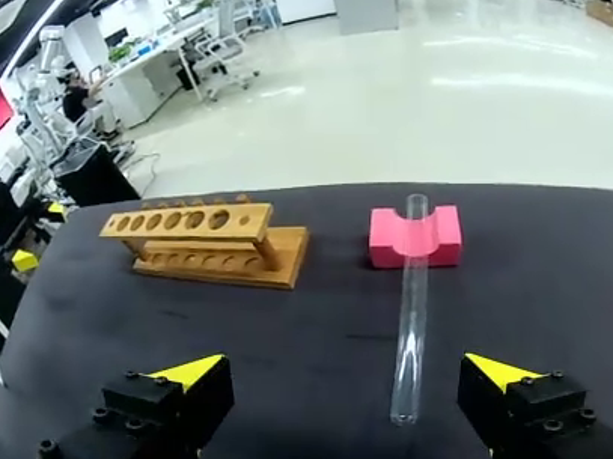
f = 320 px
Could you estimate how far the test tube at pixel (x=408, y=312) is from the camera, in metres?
Looks like 0.243 m.

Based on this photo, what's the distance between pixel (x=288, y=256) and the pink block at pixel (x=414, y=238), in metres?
Around 0.124 m.

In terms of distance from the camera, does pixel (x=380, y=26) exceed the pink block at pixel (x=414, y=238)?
Yes

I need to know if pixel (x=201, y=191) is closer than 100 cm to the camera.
No

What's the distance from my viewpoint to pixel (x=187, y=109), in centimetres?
300.4 cm or so.

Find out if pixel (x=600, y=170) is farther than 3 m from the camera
No

